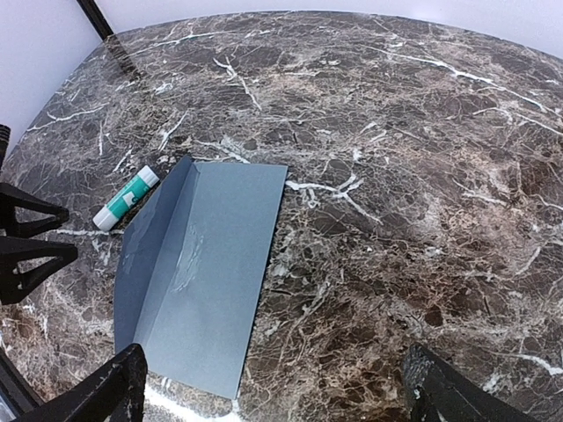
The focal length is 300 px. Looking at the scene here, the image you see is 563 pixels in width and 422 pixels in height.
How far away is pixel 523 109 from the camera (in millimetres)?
274

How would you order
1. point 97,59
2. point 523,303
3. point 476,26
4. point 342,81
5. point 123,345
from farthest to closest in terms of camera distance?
1. point 97,59
2. point 476,26
3. point 342,81
4. point 123,345
5. point 523,303

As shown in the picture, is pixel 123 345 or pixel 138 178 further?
pixel 138 178

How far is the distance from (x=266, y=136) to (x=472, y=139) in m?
0.230

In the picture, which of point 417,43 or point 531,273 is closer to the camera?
point 531,273

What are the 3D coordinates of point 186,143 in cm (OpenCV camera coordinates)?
(-10.5, -8.3, 34.9)

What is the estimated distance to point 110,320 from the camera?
260mm

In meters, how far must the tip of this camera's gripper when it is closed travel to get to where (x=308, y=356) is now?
0.136

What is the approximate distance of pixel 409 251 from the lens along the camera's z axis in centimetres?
23.5

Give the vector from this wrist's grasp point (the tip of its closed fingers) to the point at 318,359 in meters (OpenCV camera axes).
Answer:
(0.034, 0.061, 0.117)

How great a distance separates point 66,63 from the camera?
1.996 feet

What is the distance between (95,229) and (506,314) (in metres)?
0.431

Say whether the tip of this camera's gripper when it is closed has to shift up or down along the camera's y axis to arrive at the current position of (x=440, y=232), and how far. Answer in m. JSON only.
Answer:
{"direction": "up", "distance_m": 0.034}

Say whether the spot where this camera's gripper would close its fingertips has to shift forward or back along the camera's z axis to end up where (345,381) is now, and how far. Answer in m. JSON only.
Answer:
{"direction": "forward", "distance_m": 0.105}

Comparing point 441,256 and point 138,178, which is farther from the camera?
point 138,178

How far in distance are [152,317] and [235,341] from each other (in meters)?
0.083

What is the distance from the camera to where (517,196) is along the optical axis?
23.1 cm

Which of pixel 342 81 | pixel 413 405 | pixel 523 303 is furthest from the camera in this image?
pixel 342 81

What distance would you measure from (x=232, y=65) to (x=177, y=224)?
0.265m

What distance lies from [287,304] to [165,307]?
110mm

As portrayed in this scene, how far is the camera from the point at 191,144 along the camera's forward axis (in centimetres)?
34.7

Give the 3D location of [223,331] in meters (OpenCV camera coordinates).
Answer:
(-0.041, 0.099, 0.233)

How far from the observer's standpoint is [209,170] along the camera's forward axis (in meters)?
0.312

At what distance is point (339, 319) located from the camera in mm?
222

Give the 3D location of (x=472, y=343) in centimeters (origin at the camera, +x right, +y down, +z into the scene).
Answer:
(15.7, 10.3, 18.6)

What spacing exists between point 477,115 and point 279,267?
283 mm

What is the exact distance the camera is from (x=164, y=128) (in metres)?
0.374
